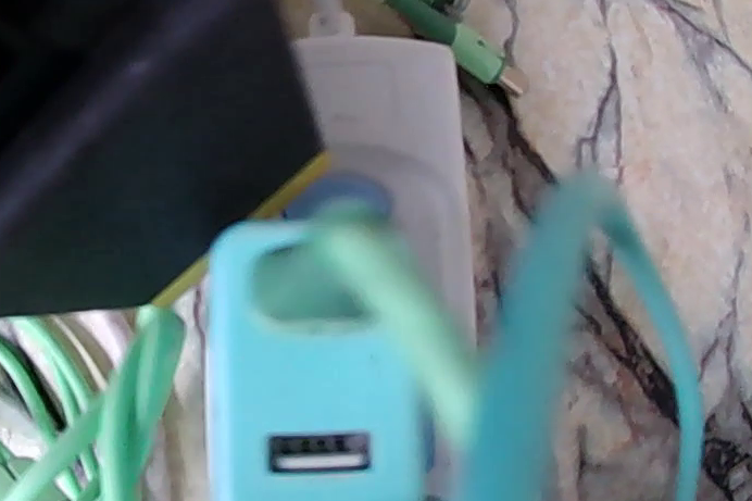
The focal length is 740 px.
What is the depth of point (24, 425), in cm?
15.7
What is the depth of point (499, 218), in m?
0.165
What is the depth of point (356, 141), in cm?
14.1
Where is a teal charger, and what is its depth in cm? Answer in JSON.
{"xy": [316, 412], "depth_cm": 8.4}
